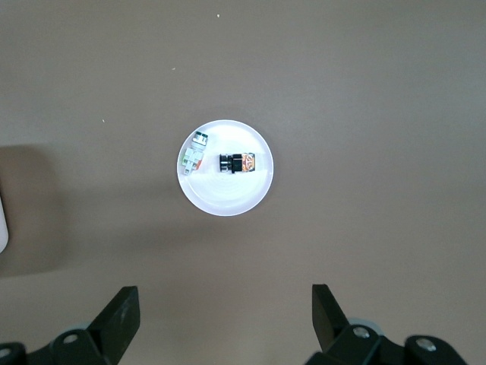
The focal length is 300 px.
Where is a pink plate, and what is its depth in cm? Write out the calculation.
Location: (228, 199)
Edges: (191, 202), (259, 133)
Size in pixels = sqrt((259 - 191)^2 + (202 - 133)^2) = 97 px
True size: about 18.7 cm
Depth = focal length * true size / size in pixels = 300 * 18.7 / 97 = 57.8 cm
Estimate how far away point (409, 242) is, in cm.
61.2
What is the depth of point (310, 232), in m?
0.60
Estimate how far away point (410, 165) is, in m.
0.59
